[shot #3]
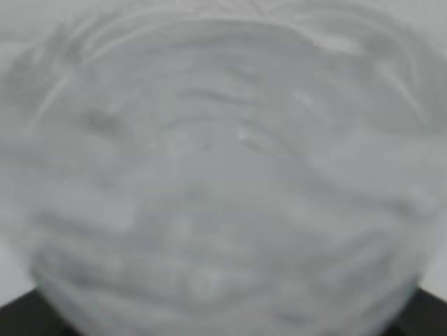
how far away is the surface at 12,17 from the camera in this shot From the lens, the surface at 12,17 is about 14.9 inches away.
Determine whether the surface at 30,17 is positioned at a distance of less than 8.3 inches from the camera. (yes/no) no
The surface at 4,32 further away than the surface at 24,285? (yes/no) yes
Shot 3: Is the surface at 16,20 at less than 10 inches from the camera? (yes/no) no
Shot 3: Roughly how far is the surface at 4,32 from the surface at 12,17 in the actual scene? Straight-line distance, the surface at 4,32 to the surface at 12,17: 0.7 inches.
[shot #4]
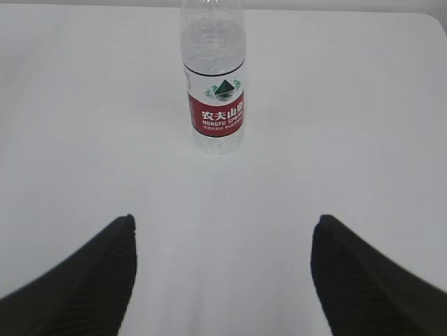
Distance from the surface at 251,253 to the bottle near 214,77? In the real scene, the bottle near 214,77 and the surface at 251,253 are separated by 7.3 inches, point to point.
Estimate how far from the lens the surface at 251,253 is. Looking through the camera, the surface at 251,253 is about 14.2 inches away.
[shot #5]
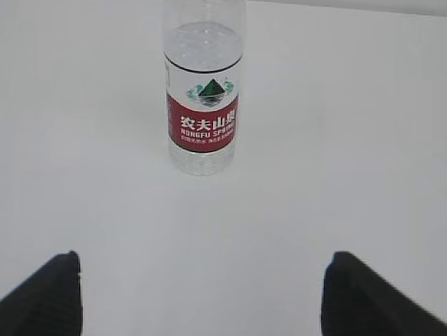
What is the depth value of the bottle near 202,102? Looking through the camera, the bottle near 202,102 is about 14.7 inches away.
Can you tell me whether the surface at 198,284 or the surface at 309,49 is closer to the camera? The nearer to the camera, of the surface at 198,284 and the surface at 309,49, is the surface at 198,284.
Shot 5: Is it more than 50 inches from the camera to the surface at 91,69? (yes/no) no
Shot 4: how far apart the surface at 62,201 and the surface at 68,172 The 3D distance between the surface at 62,201 and the surface at 68,172 comes to 1.6 inches.
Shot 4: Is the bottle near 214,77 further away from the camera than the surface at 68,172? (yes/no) no
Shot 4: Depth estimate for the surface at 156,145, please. The estimated depth of the surface at 156,145 from the camera is 17.7 inches.
